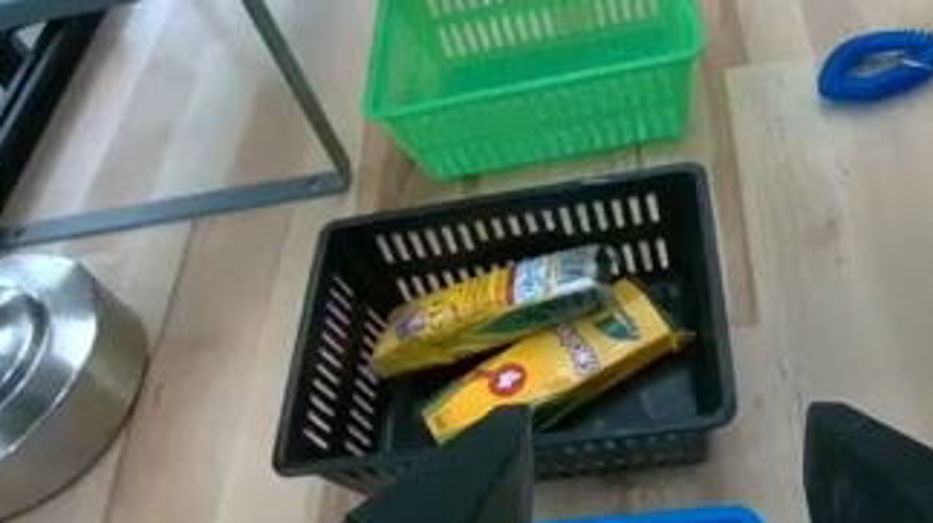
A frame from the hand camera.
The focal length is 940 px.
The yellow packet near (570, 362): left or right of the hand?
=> Left, I think.
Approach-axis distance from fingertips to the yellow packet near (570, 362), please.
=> 20.6 cm forward.
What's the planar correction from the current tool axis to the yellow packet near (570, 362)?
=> Shift 1.7 cm left and 8.7 cm down.
